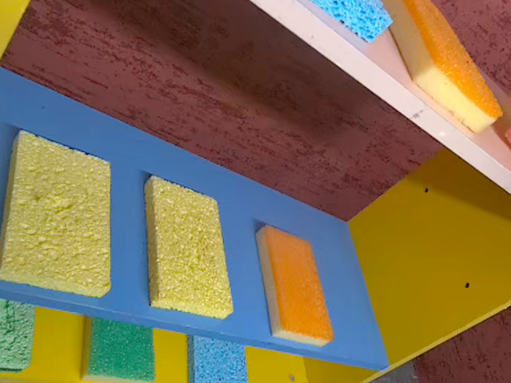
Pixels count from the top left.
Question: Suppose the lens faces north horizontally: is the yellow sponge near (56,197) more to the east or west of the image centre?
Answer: west

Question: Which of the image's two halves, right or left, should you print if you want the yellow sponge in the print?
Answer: left

